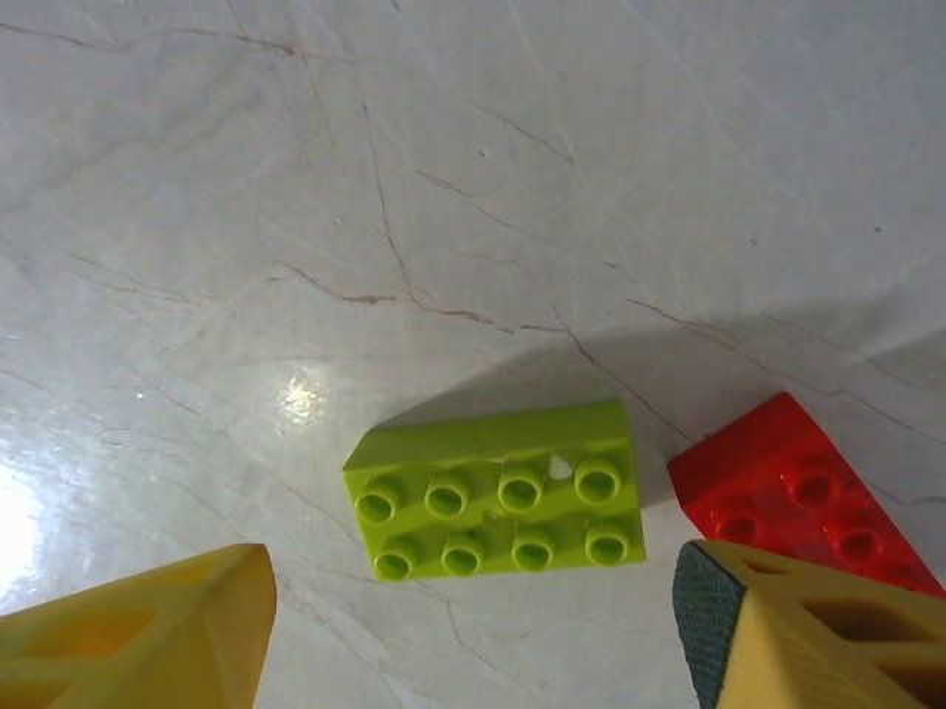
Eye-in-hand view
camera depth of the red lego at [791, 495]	11.2cm
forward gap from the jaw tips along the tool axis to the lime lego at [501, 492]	2.8cm
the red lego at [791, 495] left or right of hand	Right
